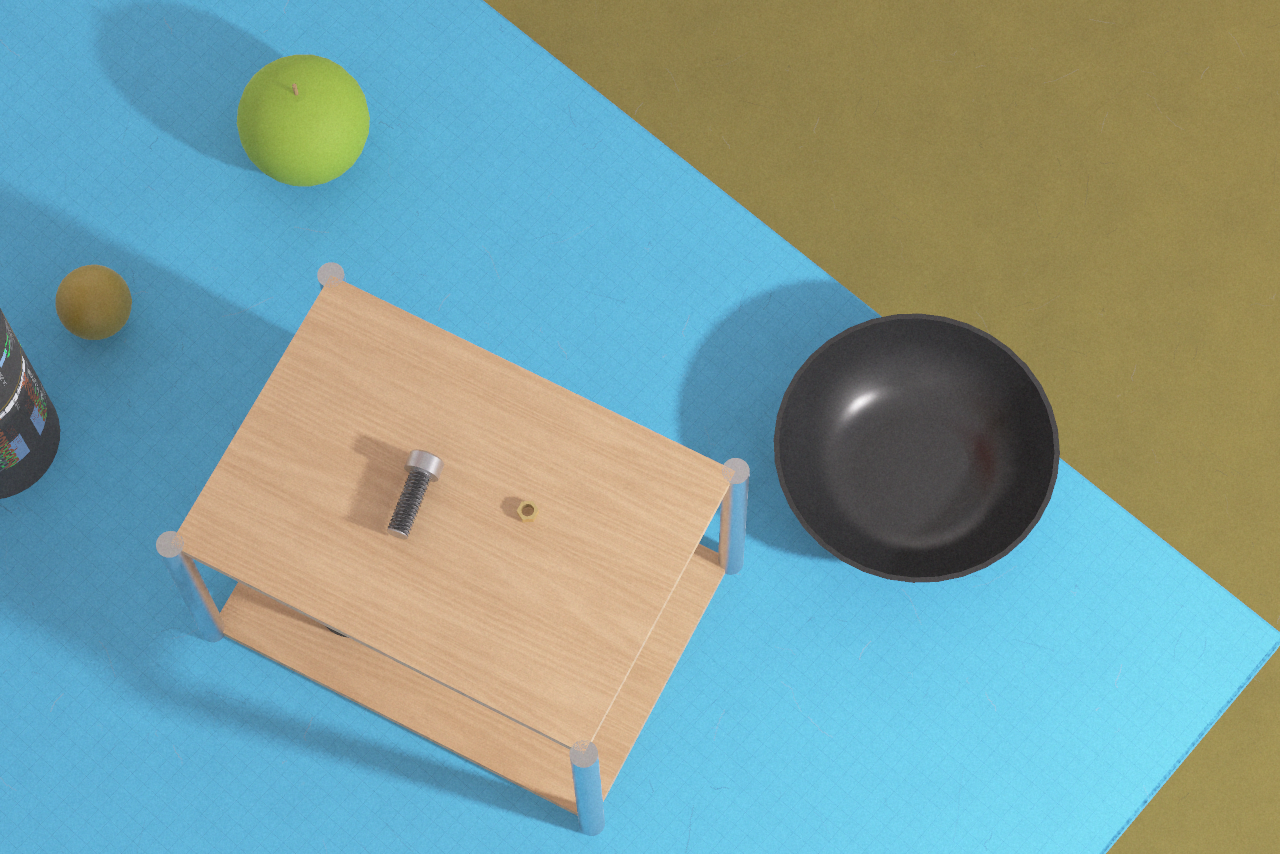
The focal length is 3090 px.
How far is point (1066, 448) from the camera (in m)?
2.453
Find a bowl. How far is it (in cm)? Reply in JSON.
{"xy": [916, 448], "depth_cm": 173.5}
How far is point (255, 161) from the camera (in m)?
1.763
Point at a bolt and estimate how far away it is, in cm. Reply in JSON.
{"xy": [414, 490], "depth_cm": 155.4}
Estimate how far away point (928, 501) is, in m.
1.724
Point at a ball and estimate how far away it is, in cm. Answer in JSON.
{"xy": [93, 302], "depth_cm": 173.1}
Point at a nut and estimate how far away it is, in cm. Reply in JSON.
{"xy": [525, 505], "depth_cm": 156.2}
